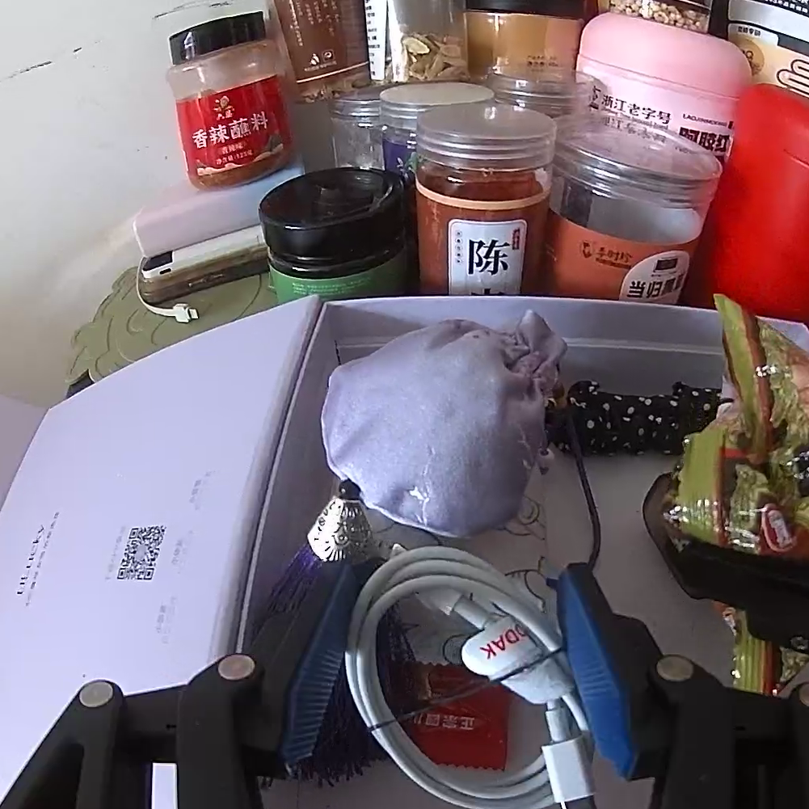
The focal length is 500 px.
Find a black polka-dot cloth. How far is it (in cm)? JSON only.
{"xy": [634, 418], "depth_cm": 20.2}
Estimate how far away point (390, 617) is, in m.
0.130
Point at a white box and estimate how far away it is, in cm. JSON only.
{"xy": [626, 325], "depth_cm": 20.3}
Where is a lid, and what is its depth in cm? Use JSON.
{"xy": [101, 531], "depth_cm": 14.4}
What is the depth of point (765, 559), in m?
0.095
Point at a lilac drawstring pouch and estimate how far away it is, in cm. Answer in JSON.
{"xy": [432, 434], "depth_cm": 11.5}
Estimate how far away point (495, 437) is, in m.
0.117
